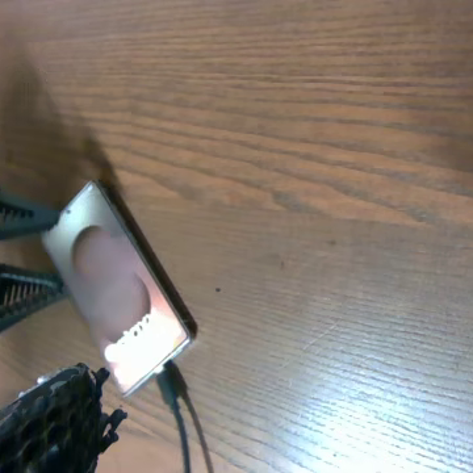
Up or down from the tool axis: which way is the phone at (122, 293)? down
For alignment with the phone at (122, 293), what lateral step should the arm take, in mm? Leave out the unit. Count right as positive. -136
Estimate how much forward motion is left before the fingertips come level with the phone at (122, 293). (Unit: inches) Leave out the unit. 8.2
